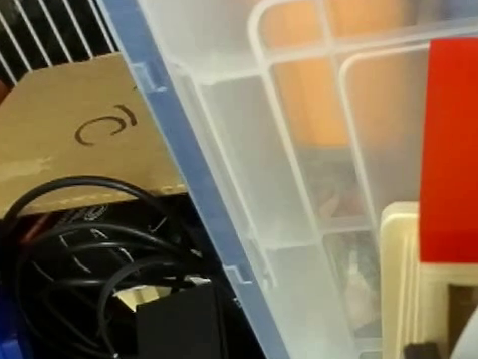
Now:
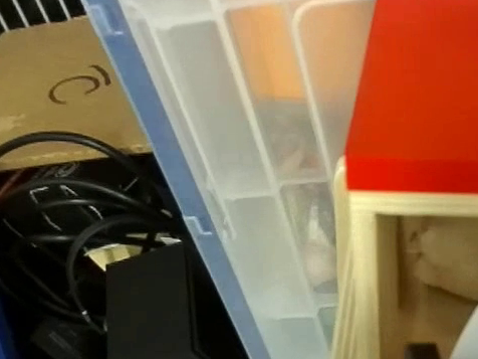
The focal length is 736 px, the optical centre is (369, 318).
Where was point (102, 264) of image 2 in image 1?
[132, 305]
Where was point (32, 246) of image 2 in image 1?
[63, 289]
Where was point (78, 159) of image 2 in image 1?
[107, 201]
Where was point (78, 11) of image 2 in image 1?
[103, 49]
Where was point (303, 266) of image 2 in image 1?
[345, 312]
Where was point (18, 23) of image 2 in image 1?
[41, 62]
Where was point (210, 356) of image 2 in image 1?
out of view
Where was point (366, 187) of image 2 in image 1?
[437, 258]
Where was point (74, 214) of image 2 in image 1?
[104, 256]
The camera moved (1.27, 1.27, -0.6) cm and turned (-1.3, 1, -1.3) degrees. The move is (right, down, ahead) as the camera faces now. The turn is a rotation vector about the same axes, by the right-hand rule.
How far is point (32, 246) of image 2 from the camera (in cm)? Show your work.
Same point in image 1: (63, 289)
Lens distortion: small
Corrected for the turn = (63, 289) rotated by (1.3, -1, 1.3) degrees = (48, 265)
Shift in y = 265 - 246 = 19 px
Pixels from centre = 265 - 318 = -53 px
Depth = (focal length * move down - pixels from centre * move ahead) / shift = (736 * 1.27 - (-53) * (-0.6)) / 19 = (934.72 - 31.8) / 19 = 902.92 / 19 = 47.5 cm
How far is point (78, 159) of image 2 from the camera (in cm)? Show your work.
Same point in image 1: (107, 201)
Lens distortion: small
Corrected for the turn = (107, 201) rotated by (1.3, -1, 1.3) degrees = (94, 177)
Shift in y = 177 - 159 = 18 px
Pixels from centre = 177 - 318 = -141 px
Depth = (focal length * move down - pixels from centre * move ahead) / shift = (736 * 1.27 - (-141) * (-0.6)) / 18 = (934.72 - 84.6) / 18 = 850.12 / 18 = 47.2 cm
